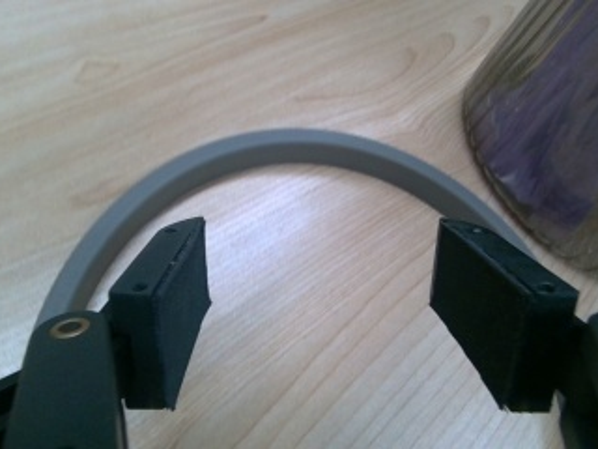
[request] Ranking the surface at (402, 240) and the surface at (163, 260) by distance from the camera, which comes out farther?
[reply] surface at (402, 240)
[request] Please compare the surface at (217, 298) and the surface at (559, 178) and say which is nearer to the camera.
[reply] surface at (217, 298)
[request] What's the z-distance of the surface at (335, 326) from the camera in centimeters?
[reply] 16.0
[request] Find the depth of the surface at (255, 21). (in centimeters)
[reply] 22.7
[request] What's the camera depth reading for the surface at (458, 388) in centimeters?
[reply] 16.3
